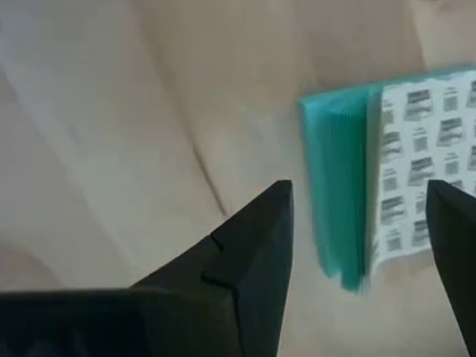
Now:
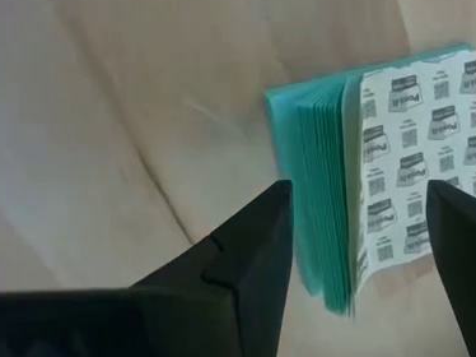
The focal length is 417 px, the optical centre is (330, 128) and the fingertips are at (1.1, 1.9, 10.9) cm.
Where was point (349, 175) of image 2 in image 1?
[369, 173]
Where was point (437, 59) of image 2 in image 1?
[448, 77]
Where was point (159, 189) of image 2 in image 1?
[206, 177]
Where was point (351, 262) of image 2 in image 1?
[367, 248]
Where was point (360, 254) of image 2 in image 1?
[374, 243]
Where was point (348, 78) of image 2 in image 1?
[370, 90]
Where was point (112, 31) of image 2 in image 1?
[180, 44]
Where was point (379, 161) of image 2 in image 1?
[394, 162]
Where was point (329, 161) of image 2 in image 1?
[352, 160]
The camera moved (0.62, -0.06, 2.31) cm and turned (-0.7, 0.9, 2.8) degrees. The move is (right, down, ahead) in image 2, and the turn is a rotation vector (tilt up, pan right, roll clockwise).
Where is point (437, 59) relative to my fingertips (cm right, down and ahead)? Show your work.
In image 1: (448, 77)
Lens distortion: small
Corrected for the turn = (448, 77) rotated by (0.7, -0.9, -2.8) degrees = (438, 67)
Shift in y = 67 − 59 = 8 px, too small to triangulate
Depth ≈ 14.1 cm
Right of the camera = (x − centre x) × depth / focal length = (437 − 330) × 14.1 / 417 = 3.6 cm
Down from the camera = (y − centre y) × depth / focal length = (59 − 128) × 14.1 / 417 = -2.3 cm
Offset = (right, down, depth) − fingertips = (3.6, -2.3, 14.1) − (1.1, 1.9, 10.9) = (2.5, -4.2, 3.2) cm
Between the fingers? no
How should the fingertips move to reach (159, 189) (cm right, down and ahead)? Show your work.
In image 1: (206, 177)
Lens distortion: small
Corrected for the turn = (206, 177) rotated by (0.7, -0.9, -2.8) degrees = (201, 178)
Shift in x = 201 − 159 = 42 px
Pixels from centre = 201 − 330 = -129 px
Depth = (focal length × move right − pixels from centre × move ahead) / shift = (417 × 0.62 − (-129) × 2.31) / 42 = (258.54 − (-297.99)) / 42 = 556.53 / 42 = 13.3 cm
Right of the camera = (x − centre x) × depth / focal length = (159 − 330) × 13.3 / 417 = -5.5 cm
Down from the camera = (y − centre y) × depth / focal length = (189 − 128) × 13.3 / 417 = 1.9 cm
Offset = (right, down, depth) − fingertips = (-5.5, 1.9, 13.3) − (1.1, 1.9, 10.9) = (-6.6, 0.0, 2.4) cm
Between the fingers? no
